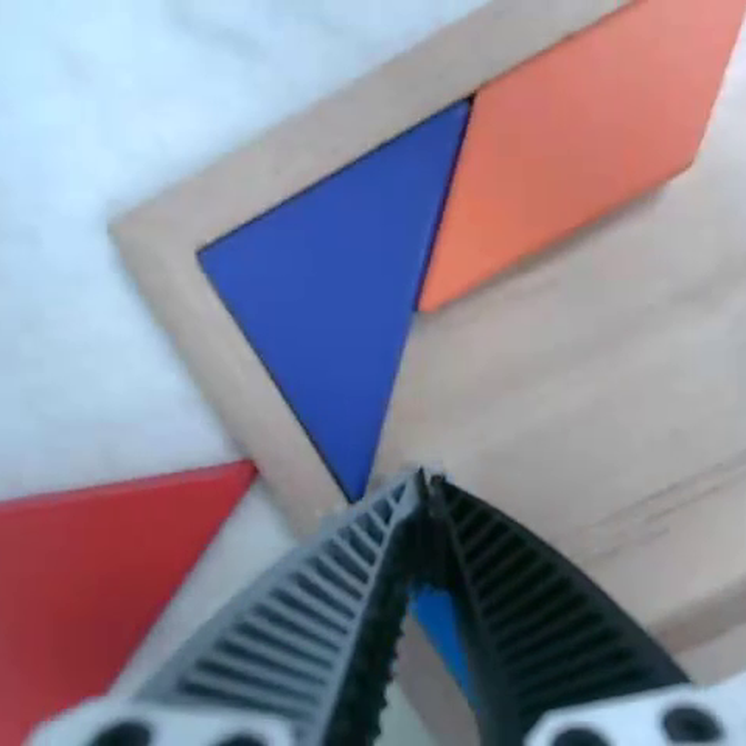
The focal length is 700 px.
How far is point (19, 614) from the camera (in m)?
0.12
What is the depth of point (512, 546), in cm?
10.6
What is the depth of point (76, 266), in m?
0.12
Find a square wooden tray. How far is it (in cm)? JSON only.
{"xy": [707, 395], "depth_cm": 12.6}
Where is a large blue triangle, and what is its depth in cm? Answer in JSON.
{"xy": [317, 278], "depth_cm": 11.4}
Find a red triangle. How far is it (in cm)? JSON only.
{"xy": [75, 571], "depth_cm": 12.4}
